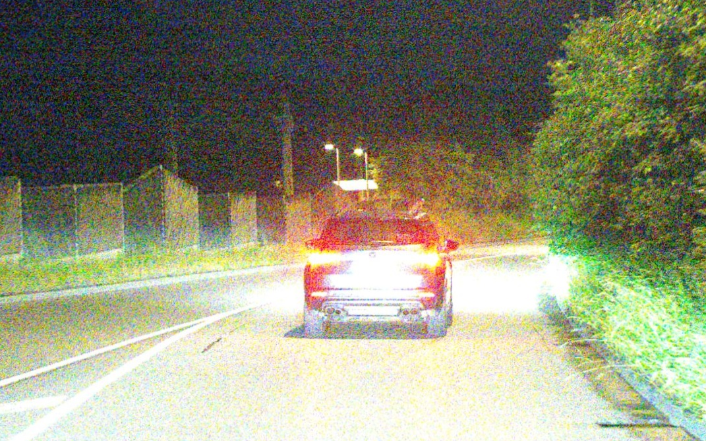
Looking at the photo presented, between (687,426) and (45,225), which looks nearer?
(687,426)

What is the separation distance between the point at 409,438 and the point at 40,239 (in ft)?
94.6

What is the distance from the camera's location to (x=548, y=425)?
1708 centimetres

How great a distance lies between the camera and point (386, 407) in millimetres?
18607

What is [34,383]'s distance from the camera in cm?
2109

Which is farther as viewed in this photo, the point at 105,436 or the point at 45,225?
the point at 45,225

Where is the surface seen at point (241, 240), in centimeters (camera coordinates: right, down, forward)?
(-310, 56, 6279)

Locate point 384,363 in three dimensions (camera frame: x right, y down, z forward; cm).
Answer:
(34, 152, 2413)

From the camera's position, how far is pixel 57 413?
18.0m

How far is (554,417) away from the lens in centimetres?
1801

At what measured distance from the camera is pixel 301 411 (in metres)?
18.3

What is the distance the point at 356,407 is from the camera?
18.7m

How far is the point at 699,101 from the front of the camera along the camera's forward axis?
71.3ft

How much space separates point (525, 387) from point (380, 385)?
54.4 inches

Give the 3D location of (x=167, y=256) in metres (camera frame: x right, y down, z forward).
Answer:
(-4.36, 0.85, 52.96)

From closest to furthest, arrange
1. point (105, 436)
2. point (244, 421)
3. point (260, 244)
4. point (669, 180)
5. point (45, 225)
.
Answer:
point (105, 436) < point (244, 421) < point (669, 180) < point (45, 225) < point (260, 244)

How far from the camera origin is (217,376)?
72.3 feet

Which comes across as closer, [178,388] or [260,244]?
[178,388]

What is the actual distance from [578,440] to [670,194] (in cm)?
843

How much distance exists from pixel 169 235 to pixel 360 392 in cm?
3461

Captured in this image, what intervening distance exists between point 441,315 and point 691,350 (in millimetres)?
9611

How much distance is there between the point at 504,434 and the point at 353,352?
9477 mm

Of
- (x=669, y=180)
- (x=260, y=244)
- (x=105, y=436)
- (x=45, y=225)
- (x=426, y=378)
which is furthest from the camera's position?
(x=260, y=244)
